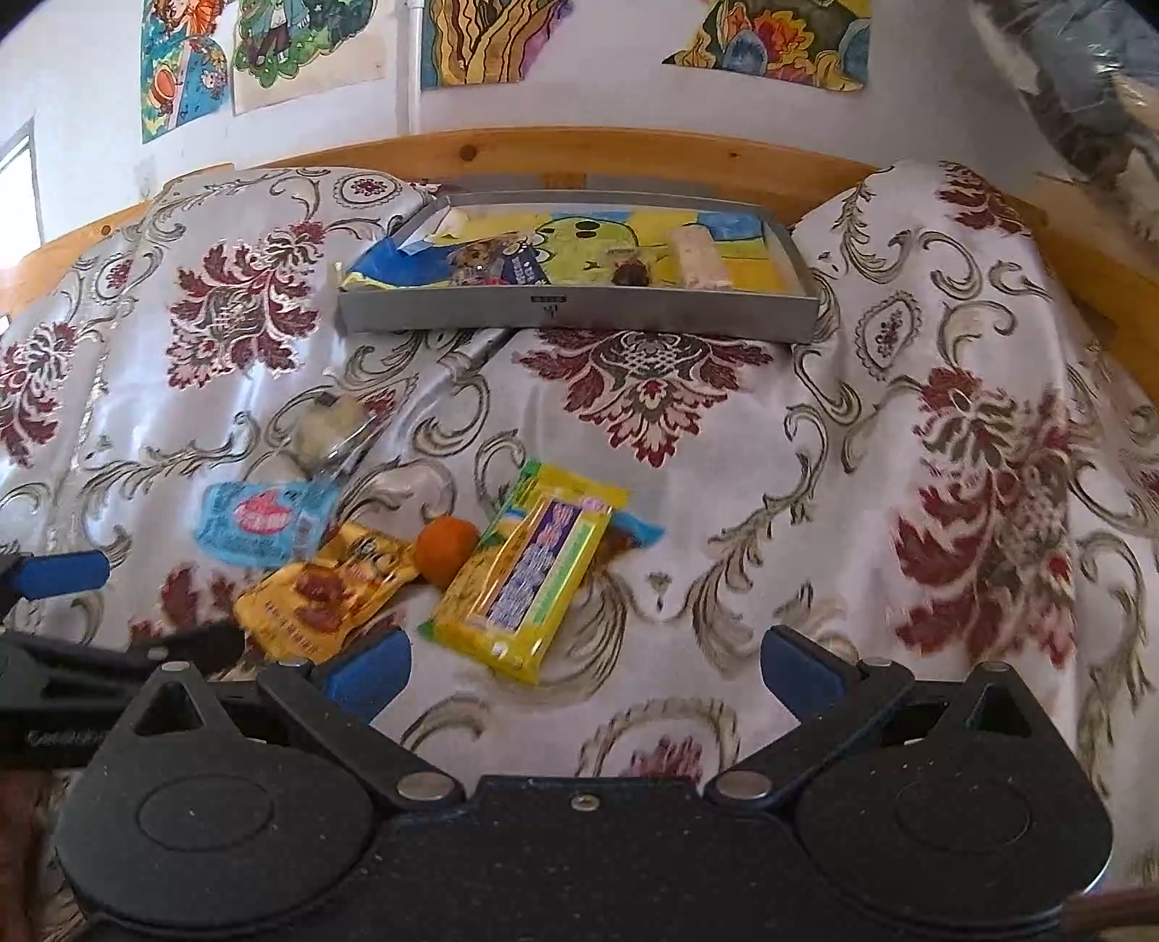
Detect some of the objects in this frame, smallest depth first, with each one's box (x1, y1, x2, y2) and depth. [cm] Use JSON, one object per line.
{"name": "yellow snack package", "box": [423, 459, 629, 684], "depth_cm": 23.1}
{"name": "yellow snack package", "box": [234, 522, 418, 663], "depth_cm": 24.2}
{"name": "orange fruit", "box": [414, 516, 480, 591], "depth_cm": 26.0}
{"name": "blue wrapper", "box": [195, 480, 340, 569], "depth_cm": 27.8}
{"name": "blue wrapper", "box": [610, 510, 665, 549], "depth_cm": 28.8}
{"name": "clear plastic snack package", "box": [286, 393, 385, 478], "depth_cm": 29.5}
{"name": "gray box", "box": [338, 191, 820, 343], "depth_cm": 33.4}
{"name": "colorful drawing", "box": [348, 207, 788, 293], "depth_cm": 47.5}

